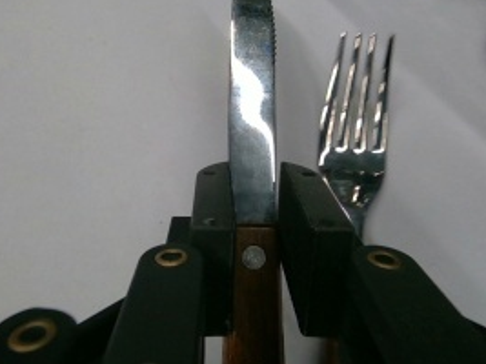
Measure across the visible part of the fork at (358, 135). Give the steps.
Physical size ≈ 2.4 cm
Edges: (321, 133), (387, 137)
Size in pixels = sqrt((387 - 321)^2 + (137 - 133)^2) = 66 px
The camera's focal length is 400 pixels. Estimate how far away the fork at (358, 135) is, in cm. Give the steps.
Depth = focal length * physical size / size in pixels = 400 * 2.4 / 66 = 14.5 cm
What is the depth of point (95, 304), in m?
0.129
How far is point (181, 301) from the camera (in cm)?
5.8
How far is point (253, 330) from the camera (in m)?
0.078
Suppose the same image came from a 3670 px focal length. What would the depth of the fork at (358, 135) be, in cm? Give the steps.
Depth = focal length * physical size / size in pixels = 3670 * 2.4 / 66 = 133.5 cm
